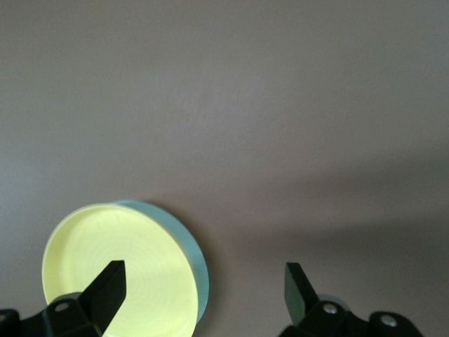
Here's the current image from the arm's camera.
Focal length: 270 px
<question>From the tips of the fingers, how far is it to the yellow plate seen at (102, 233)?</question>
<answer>0.197 metres</answer>
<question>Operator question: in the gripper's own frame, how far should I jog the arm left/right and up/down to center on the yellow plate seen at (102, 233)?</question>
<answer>0.130 metres left, 0.030 metres down</answer>
